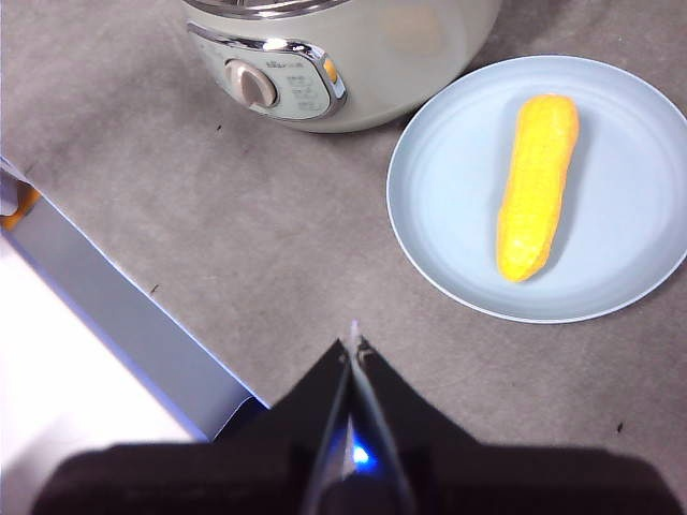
If every pixel's y were replaced by height minus y, which side would the plate near x=633, y=215 land on, right or left? right
A tool is carried from the corn straight over to the steamer. Does it head left or right in the picture? left
Suppose the plate near x=633, y=215 gets nudged to the left in the picture; would it end up more centred? yes
Which side edge, right or left, would the corn leave the frame through if it took the shortest horizontal path out? right
